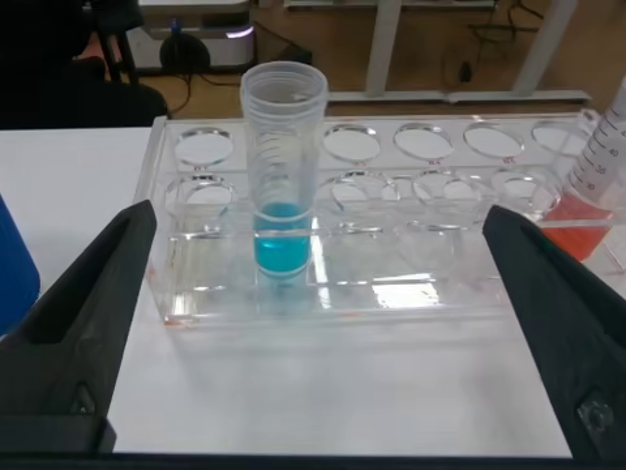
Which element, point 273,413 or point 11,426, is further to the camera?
point 273,413

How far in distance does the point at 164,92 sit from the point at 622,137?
5.682 feet

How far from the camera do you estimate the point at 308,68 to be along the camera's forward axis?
0.145 m

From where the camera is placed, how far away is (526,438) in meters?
0.192

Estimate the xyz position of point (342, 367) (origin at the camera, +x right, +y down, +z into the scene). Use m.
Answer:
(0.014, 0.064, 0.206)

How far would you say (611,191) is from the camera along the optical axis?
0.620 feet

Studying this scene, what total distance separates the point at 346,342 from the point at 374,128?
11.3 cm

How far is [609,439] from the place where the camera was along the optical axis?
82 millimetres

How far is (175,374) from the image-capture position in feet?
0.645

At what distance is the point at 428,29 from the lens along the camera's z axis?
2.163 meters

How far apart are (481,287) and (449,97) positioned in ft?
5.338

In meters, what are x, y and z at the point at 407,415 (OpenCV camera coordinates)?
(0.042, 0.081, 0.193)

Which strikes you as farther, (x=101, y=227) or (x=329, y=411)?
(x=101, y=227)

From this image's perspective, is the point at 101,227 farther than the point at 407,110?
No

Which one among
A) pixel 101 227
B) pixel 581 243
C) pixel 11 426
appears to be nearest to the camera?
pixel 11 426

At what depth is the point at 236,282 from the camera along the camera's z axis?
232 mm

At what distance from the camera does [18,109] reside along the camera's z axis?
1.703ft

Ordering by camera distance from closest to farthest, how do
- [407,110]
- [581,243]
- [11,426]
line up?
[11,426], [581,243], [407,110]

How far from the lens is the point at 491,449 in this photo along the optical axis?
187 millimetres

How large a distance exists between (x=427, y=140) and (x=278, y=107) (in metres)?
0.110

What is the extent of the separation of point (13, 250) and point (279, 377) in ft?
0.450

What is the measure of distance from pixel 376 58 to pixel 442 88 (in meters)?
0.398

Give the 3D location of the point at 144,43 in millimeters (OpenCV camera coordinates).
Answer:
(-683, -772, 1647)
